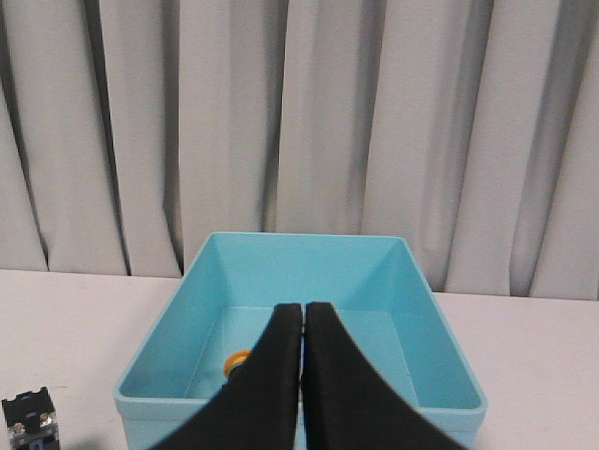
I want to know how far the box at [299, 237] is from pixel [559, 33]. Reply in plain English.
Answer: About 0.372 m.
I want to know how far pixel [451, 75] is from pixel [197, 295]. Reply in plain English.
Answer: About 0.377 m.
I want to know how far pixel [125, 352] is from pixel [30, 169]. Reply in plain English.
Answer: About 0.296 m.
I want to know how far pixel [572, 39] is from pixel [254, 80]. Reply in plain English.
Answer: About 0.364 m.
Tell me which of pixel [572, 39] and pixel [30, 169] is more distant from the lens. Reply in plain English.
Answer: Pixel [30, 169] is deeper.
